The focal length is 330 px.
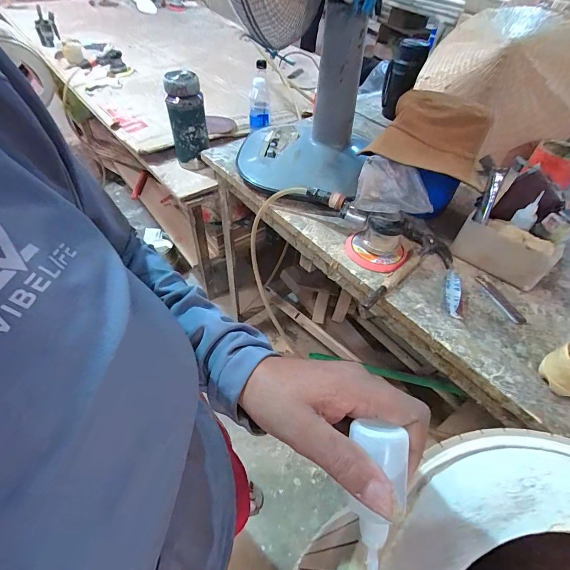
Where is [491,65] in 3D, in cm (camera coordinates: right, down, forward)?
(42.5, -45.1, 67.8)

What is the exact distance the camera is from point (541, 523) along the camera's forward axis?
23.9cm

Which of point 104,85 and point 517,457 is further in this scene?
point 104,85

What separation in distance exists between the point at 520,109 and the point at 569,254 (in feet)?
1.09

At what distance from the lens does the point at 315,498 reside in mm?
1075

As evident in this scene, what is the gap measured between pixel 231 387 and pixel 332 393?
0.230 ft

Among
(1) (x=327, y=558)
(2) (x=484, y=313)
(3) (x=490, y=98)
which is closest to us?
(2) (x=484, y=313)

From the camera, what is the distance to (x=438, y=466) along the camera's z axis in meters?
0.26

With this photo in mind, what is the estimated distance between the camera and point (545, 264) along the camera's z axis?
21.45 inches

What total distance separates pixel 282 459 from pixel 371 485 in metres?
1.09

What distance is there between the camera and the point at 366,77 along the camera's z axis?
46.02 inches

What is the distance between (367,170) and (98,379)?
1.778ft

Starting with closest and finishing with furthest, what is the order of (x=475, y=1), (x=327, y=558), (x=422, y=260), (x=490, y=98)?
1. (x=422, y=260)
2. (x=490, y=98)
3. (x=327, y=558)
4. (x=475, y=1)

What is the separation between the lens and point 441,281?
0.59m

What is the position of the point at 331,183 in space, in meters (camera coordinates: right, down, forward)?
(0.101, -0.220, 0.713)

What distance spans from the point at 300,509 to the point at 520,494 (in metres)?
0.99

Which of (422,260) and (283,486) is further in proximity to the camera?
(283,486)

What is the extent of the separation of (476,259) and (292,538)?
97.3 centimetres

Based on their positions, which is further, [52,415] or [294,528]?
[294,528]

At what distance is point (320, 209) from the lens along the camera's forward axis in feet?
2.32

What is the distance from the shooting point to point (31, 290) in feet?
0.45

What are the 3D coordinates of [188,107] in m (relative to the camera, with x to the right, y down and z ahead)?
(-0.257, -0.470, 0.874)

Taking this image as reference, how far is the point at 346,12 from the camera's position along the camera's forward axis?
0.58m
